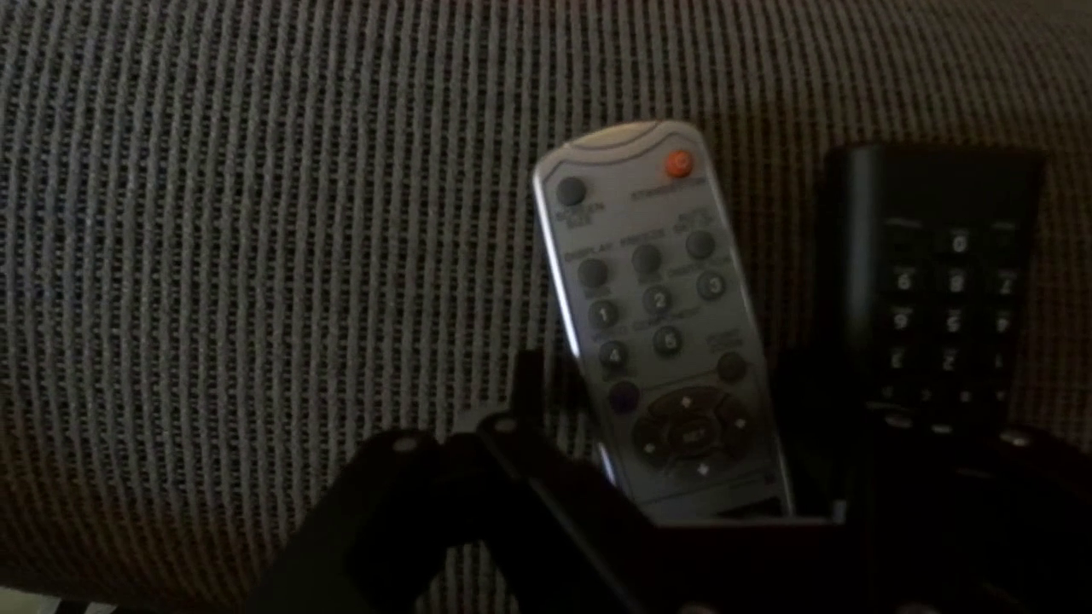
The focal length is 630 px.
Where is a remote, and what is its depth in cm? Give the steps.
Position in the image: (665, 342)
Opposite edges: (572, 353), (751, 306)
Size in pixels = √((751 - 572)² + (353 - 306)²) = 185 px
Real size ≈ 4.8 cm
Distance from the camera = focal length · real size / size in pixels = 630 · 4.8 / 185 = 16.3 cm
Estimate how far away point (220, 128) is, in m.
0.17
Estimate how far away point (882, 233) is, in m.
0.16
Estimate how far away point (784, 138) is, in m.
0.18
